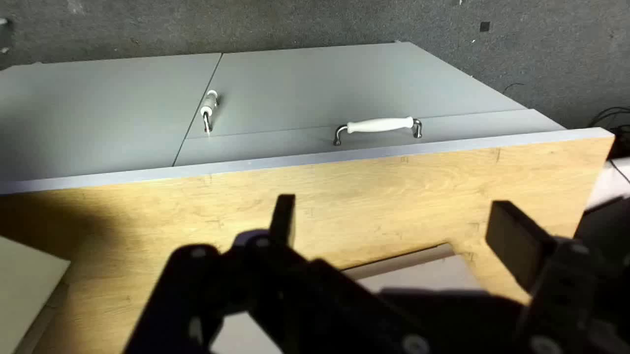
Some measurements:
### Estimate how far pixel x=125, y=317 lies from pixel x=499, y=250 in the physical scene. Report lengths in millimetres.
563 millimetres.

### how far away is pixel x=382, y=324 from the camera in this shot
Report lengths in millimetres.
74 millimetres.

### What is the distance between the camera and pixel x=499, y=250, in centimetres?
14.8 centimetres.

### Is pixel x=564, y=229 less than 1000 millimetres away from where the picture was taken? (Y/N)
Y.

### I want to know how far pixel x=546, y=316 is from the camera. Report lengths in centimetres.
7.7 centimetres.

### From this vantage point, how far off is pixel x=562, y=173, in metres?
0.534 metres.

